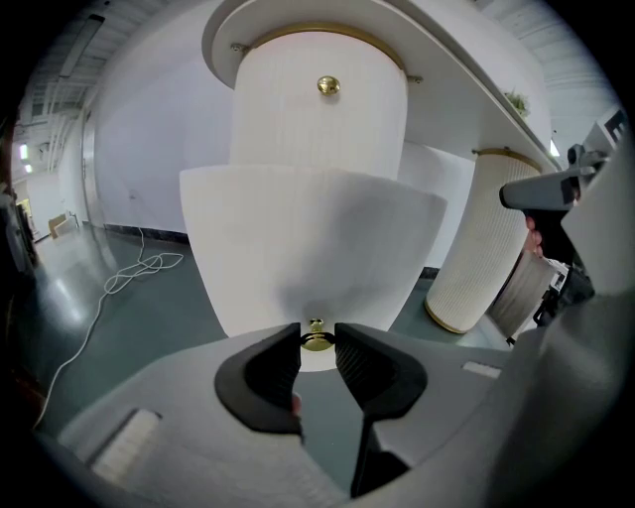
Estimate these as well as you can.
Point <182, 308> from point <411, 141>, distance?
(A) 1.29 metres
(B) 2.22 metres
(A)
Pick the farther one: point <193, 164> or point <411, 141>.
(A) point <411, 141>
(B) point <193, 164>
(B)
Determine whether point <182, 308> is positioned at a distance of less than 1 metre from the camera.
(A) No
(B) Yes
(B)
0.3 metres: is point <426, 303> farther than that from the camera?
(A) Yes
(B) No
(A)
dist point <213, 143> to point <193, 164>?
(A) 0.19 metres
(B) 0.10 metres
(A)
How far away from the viewer does point <432, 163> sit?
(A) 0.59 metres
(B) 0.30 metres
(A)
Is the camera more than 1 metre away from point <428, 297>?
(A) No
(B) Yes
(A)
